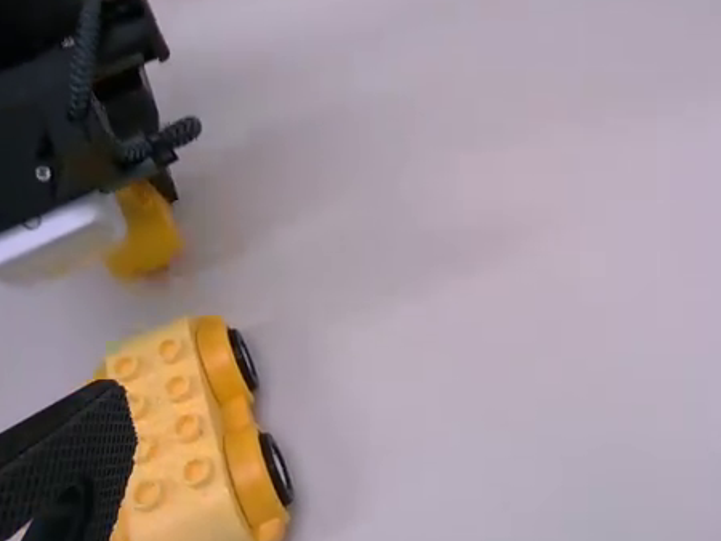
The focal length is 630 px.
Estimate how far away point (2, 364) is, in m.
0.275
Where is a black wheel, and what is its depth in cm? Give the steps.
Location: (274, 461)
Edges: (265, 432), (289, 505)
Size in the image = √((289 − 265)² + (505 − 432)²) = 77 px
True size ≈ 2.6 cm
Depth = focal length × true size ÷ size in the image = 630 × 2.6 ÷ 77 = 21.3 cm
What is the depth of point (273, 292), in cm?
29.3
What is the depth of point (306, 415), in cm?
25.4
